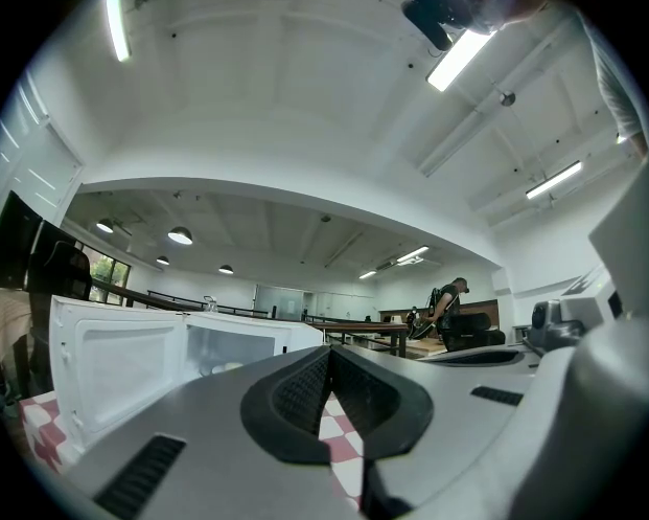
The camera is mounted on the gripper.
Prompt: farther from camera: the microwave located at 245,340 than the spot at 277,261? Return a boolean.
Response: false

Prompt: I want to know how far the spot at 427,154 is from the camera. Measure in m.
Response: That's 2.05m.

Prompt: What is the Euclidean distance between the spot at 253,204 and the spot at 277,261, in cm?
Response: It's about 247cm.

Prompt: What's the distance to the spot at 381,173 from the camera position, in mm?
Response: 1953mm from the camera.

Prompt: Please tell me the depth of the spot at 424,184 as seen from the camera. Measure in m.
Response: 2.19m or so.

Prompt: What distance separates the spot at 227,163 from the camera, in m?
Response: Depth: 1.37m.

